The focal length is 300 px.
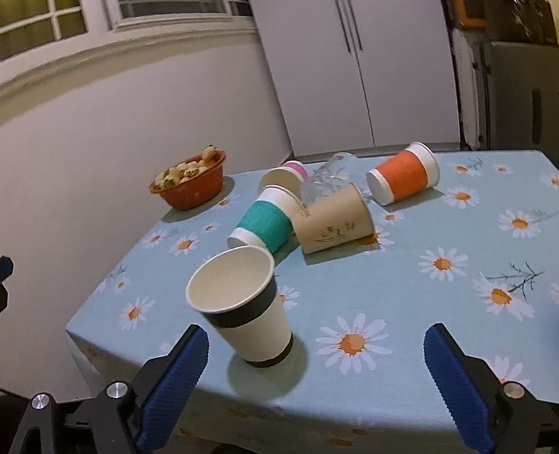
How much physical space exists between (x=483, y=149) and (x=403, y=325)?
4.225 feet

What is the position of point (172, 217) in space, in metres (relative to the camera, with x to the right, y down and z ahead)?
(-0.236, -0.024, 0.638)

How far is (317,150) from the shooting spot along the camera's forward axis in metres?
1.812

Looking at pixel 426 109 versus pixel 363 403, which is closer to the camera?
pixel 363 403

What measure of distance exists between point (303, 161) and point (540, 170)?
157.4 centimetres

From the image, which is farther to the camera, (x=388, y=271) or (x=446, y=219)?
(x=446, y=219)

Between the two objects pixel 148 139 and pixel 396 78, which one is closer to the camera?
pixel 148 139

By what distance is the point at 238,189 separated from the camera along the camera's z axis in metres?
0.644

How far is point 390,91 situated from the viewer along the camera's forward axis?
1443 mm

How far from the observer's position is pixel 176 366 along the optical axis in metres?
0.087

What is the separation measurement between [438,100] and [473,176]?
1.239 metres

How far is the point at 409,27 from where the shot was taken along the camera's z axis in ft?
3.924

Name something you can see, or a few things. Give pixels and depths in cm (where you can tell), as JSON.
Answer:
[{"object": "clear glass", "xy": [325, 178]}, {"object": "tabletop", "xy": [416, 395], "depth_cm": 18.4}, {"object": "pink-sleeved cup", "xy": [284, 176], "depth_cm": 45.8}]

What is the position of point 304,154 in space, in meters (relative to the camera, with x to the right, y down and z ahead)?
(0.150, -0.455, 1.860)

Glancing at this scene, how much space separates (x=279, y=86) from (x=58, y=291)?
1.532 m

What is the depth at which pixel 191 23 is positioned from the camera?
105.8 centimetres

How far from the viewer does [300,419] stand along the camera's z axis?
0.210m

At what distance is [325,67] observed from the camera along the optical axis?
1499 millimetres
